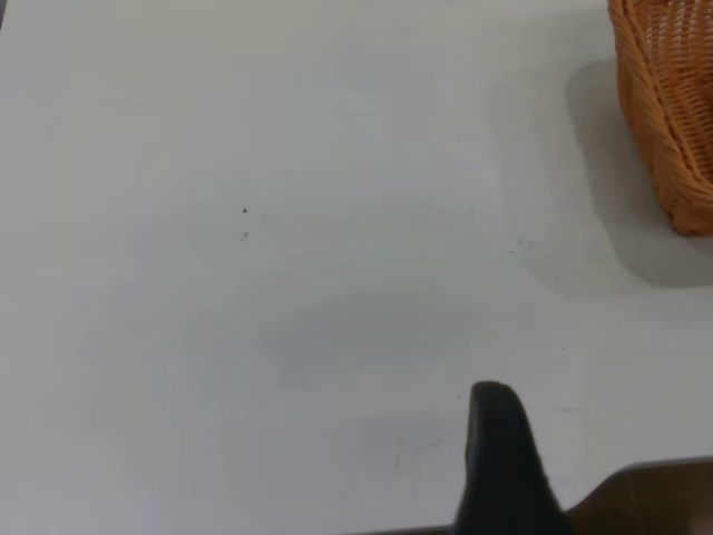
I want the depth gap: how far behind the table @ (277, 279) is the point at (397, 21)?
Approx. 116 millimeters.
